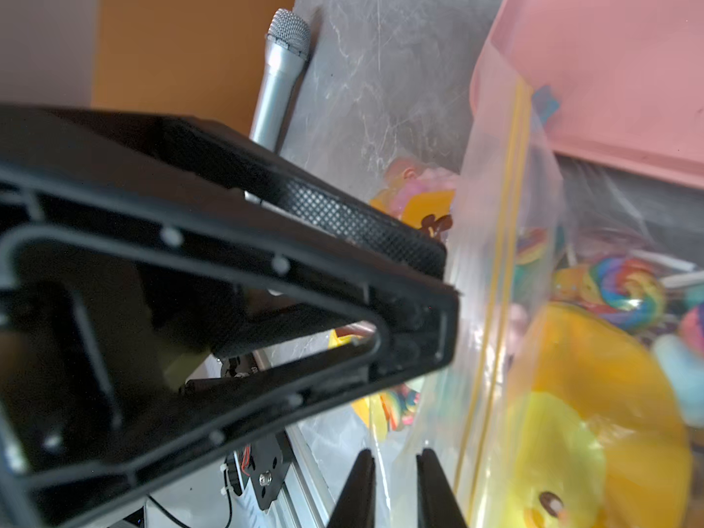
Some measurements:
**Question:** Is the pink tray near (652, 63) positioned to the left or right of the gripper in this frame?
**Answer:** Right

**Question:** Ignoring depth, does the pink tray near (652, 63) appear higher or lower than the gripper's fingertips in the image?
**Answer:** Higher

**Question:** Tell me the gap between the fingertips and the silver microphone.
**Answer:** About 41.7 centimeters

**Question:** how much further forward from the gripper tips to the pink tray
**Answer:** About 9.6 centimeters

